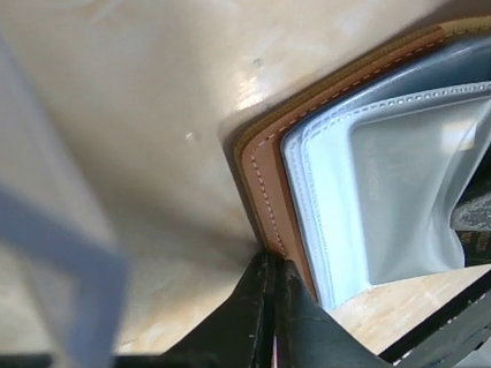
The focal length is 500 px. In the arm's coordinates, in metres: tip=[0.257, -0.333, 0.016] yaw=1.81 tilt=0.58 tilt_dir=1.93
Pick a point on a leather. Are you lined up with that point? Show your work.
Leather: at (257, 157)
Going straight down, the gripper lands at: (268, 261)
Error right in the image ≈ -0.006 m
Error up in the image ≈ 0.048 m
Image right, in the arm's axes = (cos(yaw), sin(yaw)) = (cos(1.81), sin(1.81)) = (-0.237, 0.972)
Image up, in the arm's axes = (-sin(yaw), cos(yaw)) = (-0.972, -0.237)
Move = error right · image right + error up · image up = -0.006 · (-0.237, 0.972) + 0.048 · (-0.972, -0.237) = (-0.045, -0.017) m
Target = tip + move = (0.257, -0.333) + (-0.045, -0.017) = (0.212, -0.350) m
Distance to move = √((-0.045)² + (-0.017)²) = 0.048 m
Lined up (within 0.02 m)? 0.048 ≥ 0.02, so no
